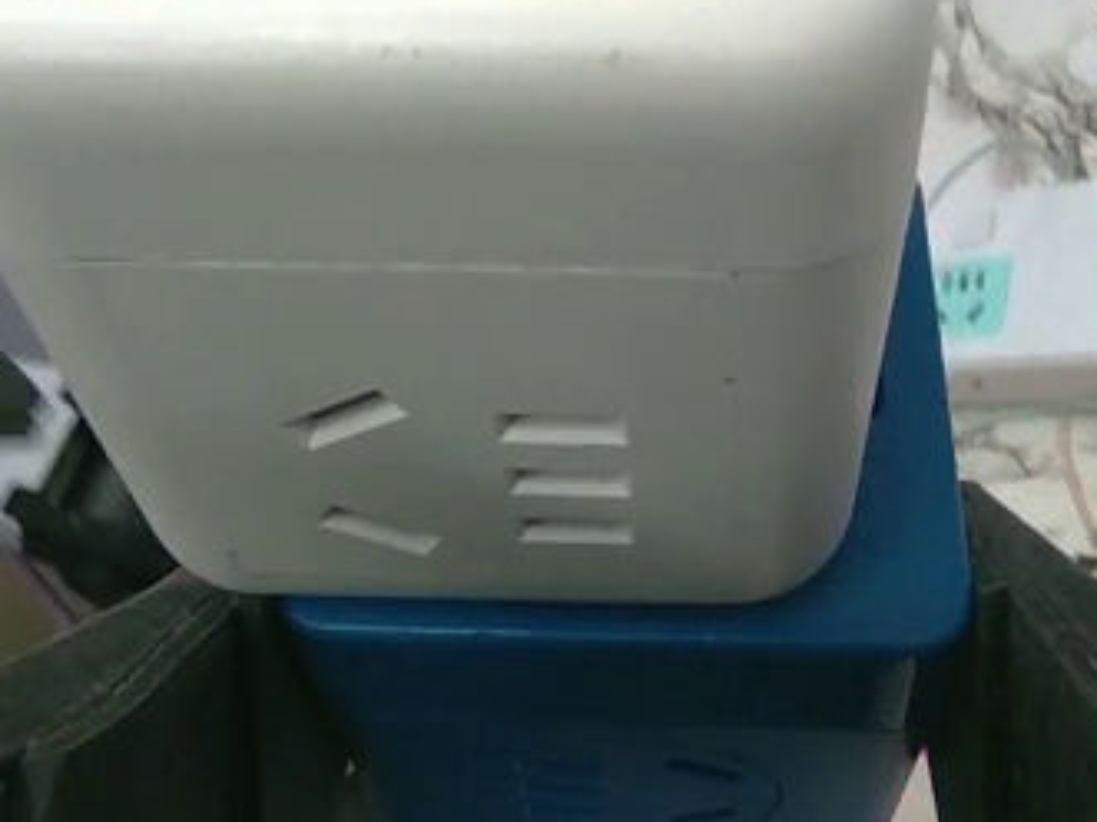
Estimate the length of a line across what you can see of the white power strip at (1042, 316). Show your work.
Physical span ≈ 8.2 cm
Opposite edges: (1042, 187), (1042, 402)
Apparent span = 402 − 187 = 215 px
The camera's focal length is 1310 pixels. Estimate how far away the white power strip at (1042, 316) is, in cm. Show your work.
Distance from the camera = focal length × physical span ÷ apparent span = 1310 × 8.2 ÷ 215 = 50.0 cm
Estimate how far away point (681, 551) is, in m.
0.097
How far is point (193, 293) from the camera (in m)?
0.075
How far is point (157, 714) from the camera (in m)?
0.085
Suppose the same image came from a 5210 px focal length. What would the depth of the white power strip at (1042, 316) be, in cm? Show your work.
Distance from the camera = focal length × physical span ÷ apparent span = 5210 × 8.2 ÷ 215 = 198.7 cm
